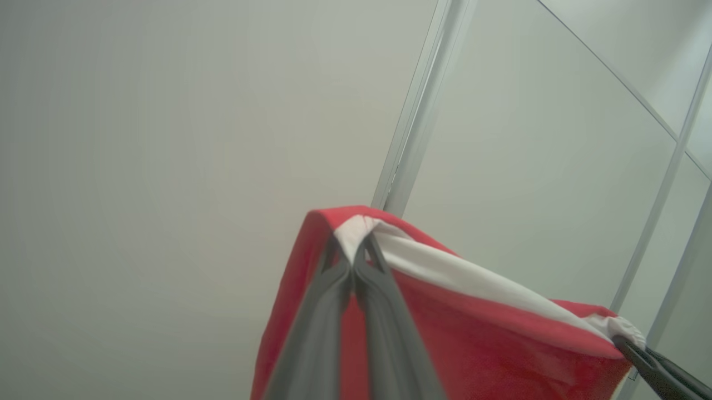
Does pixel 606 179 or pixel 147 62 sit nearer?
pixel 147 62

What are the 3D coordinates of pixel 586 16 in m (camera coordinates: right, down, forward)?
(0.506, -0.437, 0.568)

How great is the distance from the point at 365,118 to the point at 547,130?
42.8cm

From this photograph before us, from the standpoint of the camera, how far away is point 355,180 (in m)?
0.467

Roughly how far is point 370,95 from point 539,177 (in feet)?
1.432

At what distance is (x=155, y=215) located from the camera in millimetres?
361

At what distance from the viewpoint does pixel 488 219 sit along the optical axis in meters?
0.582

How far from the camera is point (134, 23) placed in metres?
0.304

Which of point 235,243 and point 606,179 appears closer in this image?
point 235,243

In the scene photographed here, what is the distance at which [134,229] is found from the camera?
354 millimetres

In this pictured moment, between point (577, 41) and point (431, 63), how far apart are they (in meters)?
0.399

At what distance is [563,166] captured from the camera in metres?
0.628

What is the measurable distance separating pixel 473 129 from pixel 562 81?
26.3 centimetres

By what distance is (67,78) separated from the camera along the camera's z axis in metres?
0.291

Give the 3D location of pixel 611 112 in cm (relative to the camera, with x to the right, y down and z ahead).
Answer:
(64.1, -25.7, 65.9)

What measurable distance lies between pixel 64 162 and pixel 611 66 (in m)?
1.063

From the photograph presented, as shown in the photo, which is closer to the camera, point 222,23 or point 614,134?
point 222,23

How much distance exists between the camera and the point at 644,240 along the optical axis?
0.801 meters

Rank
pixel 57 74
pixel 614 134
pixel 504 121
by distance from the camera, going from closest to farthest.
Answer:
pixel 57 74 → pixel 504 121 → pixel 614 134

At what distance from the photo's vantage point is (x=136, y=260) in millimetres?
363

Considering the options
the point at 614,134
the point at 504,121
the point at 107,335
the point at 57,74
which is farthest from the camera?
the point at 614,134

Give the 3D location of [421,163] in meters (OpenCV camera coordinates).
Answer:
(0.116, -0.091, 0.491)

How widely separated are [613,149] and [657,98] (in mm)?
242
